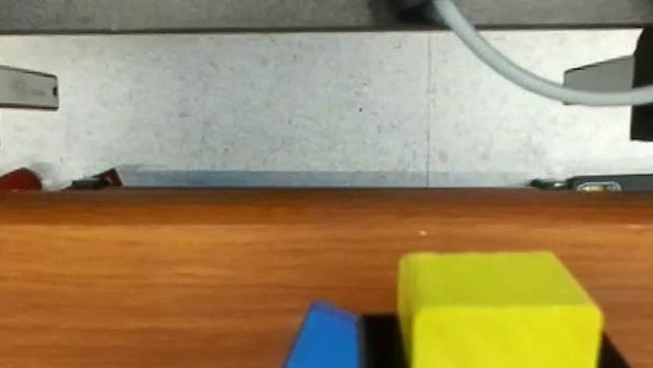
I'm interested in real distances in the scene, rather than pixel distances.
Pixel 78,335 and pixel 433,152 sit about 79.0 centimetres from each other.
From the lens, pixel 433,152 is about 101.8 centimetres away.
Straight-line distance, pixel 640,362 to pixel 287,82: 81.7 centimetres.
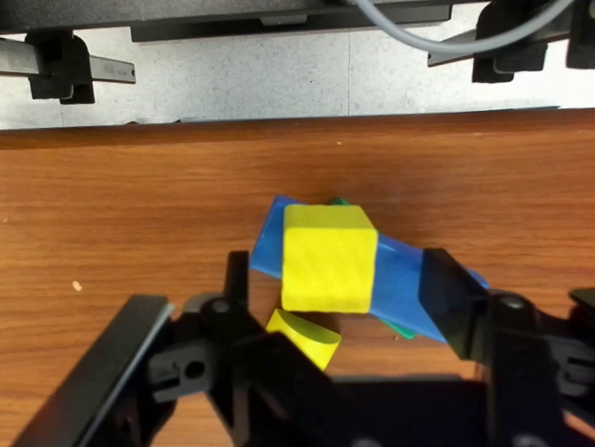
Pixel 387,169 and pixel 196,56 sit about 85.0 centimetres from each other.
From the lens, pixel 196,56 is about 94.7 centimetres away.
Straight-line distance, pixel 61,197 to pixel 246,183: 9.1 centimetres.
